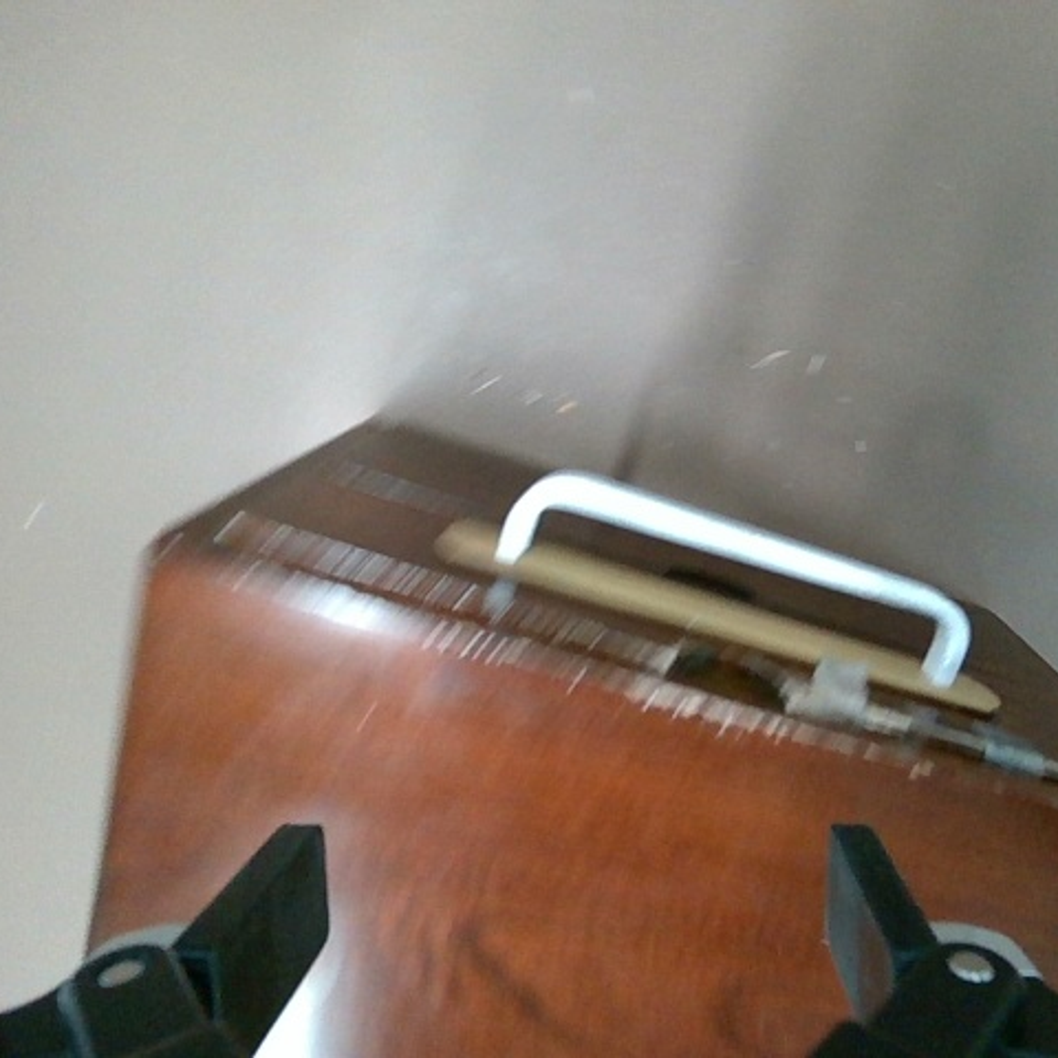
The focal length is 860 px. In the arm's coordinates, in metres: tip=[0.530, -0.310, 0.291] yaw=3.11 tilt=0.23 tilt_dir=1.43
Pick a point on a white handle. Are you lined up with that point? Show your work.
White handle: at (567, 490)
Going straight down, the gripper lands at: (597, 663)
Gap right in the picture ~ -0.011 m
Gap up in the picture ~ 0.039 m
Picture right, in the arm's axes = (cos(yaw), sin(yaw)) = (cos(3.11), sin(3.11)) = (-1.000, 0.032)
Picture up, in the arm's axes = (-sin(yaw), cos(yaw)) = (-0.032, -1.000)
Move = gap right * picture right + gap up * picture up = -0.011 * (-1.000, 0.032) + 0.039 * (-0.032, -1.000) = (0.010, -0.039) m
New position = tip + move = (0.530, -0.310) + (0.010, -0.039) = (0.540, -0.349) m
Distance to move = sqrt(0.010**2 + (-0.039)**2) = 0.040 m
Lined up (within 0.02 m)? 0.040 >= 0.02, so no
